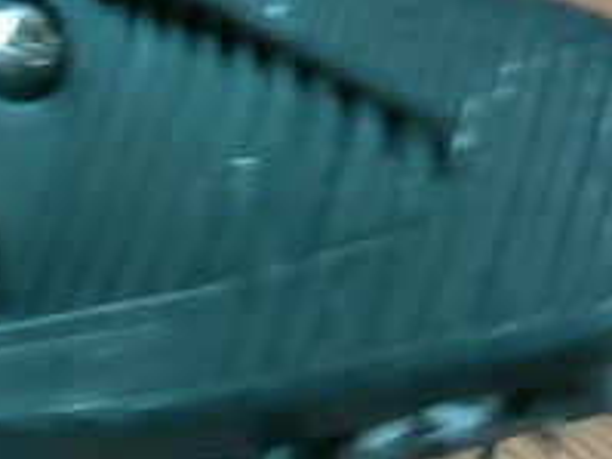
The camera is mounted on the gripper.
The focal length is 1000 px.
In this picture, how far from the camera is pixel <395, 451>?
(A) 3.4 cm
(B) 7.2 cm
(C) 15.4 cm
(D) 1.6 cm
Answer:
(B) 7.2 cm
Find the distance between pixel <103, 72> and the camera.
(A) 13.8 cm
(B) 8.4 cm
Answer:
(B) 8.4 cm
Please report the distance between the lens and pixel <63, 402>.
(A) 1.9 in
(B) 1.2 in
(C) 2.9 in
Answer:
(C) 2.9 in
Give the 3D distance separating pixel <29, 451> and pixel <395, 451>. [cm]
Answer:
3.0 cm
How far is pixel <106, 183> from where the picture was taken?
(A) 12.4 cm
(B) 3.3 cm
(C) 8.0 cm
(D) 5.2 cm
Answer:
(C) 8.0 cm
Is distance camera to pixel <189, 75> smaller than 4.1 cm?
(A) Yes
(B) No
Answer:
(B) No
